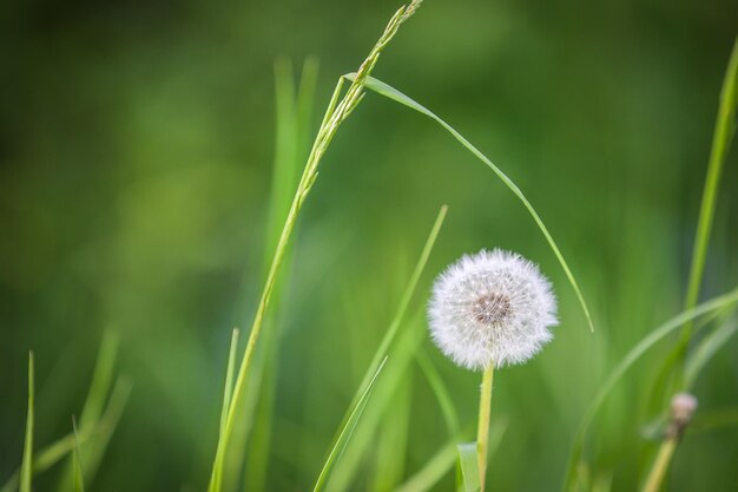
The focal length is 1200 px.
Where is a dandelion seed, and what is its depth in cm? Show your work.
Position in the image: (492, 310)
Edges: (429, 323), (554, 297)
Size in pixels = √((554 - 429)² + (323 - 297)²) = 128 px
Actual size ≈ 4.6 cm
Depth = focal length × actual size / size in pixels = 1200 × 4.6 / 128 = 43.1 cm
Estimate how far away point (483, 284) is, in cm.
43.3
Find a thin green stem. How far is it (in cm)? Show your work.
Position in the image: (712, 187)
Edges: (682, 356), (736, 38)
Size in pixels = √((736 - 682)² + (356 - 38)²) = 323 px
Actual size ≈ 12.6 cm
Depth = focal length × actual size / size in pixels = 1200 × 12.6 / 323 = 46.8 cm
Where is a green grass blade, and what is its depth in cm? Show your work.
Position in the image: (486, 161)
Edges: (354, 73), (592, 330)
Size in pixels = √((592 - 354)² + (330 - 73)²) = 350 px
Actual size ≈ 11.4 cm
Depth = focal length × actual size / size in pixels = 1200 × 11.4 / 350 = 39.1 cm
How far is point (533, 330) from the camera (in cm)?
42.6
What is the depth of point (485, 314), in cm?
42.7
